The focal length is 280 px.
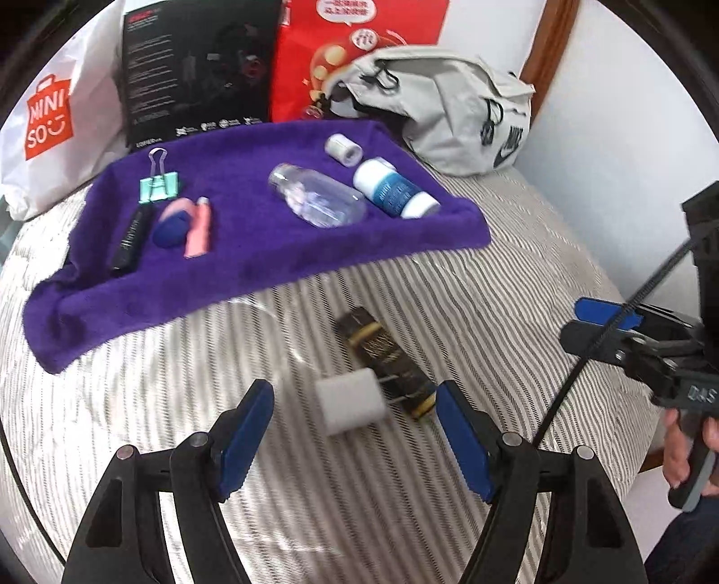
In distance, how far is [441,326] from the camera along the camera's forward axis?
188 mm

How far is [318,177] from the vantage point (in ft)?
0.63

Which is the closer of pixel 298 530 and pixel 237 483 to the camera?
pixel 237 483

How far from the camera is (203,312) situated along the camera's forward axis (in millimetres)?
159

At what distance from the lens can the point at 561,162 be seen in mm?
436

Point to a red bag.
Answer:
[359,45]

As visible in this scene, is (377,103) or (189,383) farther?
(377,103)

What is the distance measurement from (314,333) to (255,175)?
0.18 meters

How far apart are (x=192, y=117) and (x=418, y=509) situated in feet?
1.54

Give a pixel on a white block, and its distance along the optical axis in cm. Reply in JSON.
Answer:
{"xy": [351, 401], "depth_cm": 12.4}

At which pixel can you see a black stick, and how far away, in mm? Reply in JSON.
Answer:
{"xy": [130, 238], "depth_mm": 160}

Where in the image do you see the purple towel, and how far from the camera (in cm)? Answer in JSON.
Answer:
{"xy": [252, 269], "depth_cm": 15.6}

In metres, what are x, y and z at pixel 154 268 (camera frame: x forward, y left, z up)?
(0.127, 0.115, 0.025)

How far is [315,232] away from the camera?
0.529 feet

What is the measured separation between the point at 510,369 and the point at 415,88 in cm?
31.6

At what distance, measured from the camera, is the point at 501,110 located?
237mm

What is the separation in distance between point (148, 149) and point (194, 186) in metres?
0.09

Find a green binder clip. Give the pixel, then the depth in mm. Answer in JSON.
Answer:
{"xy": [157, 186], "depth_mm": 193}

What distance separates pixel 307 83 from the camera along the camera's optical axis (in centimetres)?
26.4

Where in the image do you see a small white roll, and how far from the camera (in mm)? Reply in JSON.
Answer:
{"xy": [343, 148], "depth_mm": 257}

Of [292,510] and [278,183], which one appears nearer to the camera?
[292,510]

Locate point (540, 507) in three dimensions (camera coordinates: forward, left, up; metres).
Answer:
(0.121, -0.128, -0.135)

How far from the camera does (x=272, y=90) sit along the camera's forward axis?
0.27m
